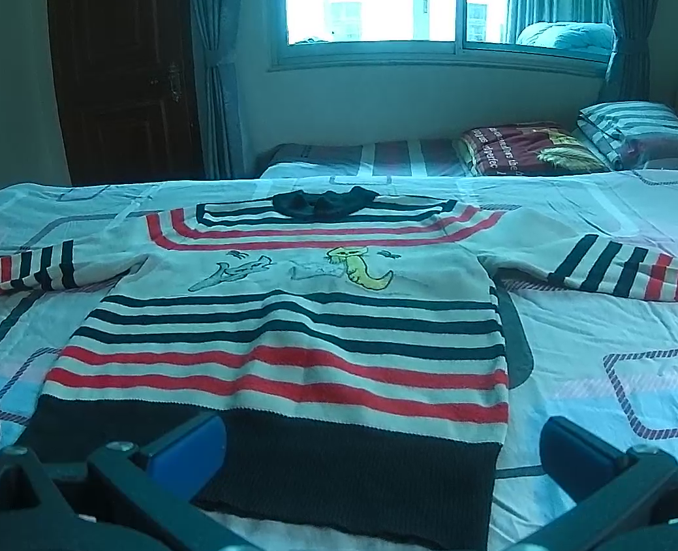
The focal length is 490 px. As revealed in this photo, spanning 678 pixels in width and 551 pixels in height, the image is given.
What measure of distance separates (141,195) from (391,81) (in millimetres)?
1564

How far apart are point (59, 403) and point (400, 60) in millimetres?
2053

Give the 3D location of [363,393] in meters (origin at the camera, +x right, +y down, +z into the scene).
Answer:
(0.018, 0.090, 0.366)

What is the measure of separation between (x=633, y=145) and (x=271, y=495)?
1731 millimetres

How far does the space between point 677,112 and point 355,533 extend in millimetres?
2493

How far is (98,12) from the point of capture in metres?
2.017

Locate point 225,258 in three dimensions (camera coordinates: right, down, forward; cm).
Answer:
(-14.3, -2.3, 60.2)

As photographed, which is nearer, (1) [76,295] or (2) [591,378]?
(2) [591,378]

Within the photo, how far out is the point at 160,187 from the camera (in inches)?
33.49

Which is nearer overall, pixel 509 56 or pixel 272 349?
pixel 272 349

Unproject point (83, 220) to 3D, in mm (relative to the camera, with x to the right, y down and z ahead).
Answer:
(-438, -99, 753)

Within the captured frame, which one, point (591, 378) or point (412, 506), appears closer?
point (412, 506)

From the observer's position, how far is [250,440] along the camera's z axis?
0.333m

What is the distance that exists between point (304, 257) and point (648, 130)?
156.4 centimetres

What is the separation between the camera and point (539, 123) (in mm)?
1889

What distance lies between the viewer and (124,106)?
223.2 cm

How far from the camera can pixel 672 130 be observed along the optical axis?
4.760 feet

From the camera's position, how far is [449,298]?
0.471 meters

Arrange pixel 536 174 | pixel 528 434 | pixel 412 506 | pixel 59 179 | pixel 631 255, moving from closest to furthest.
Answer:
pixel 412 506 < pixel 528 434 < pixel 631 255 < pixel 536 174 < pixel 59 179

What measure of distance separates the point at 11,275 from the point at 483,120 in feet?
6.679

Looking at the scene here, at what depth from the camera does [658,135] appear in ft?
4.737

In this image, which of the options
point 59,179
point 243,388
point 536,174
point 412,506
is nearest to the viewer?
point 412,506

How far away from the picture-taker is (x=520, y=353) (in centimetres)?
39.5
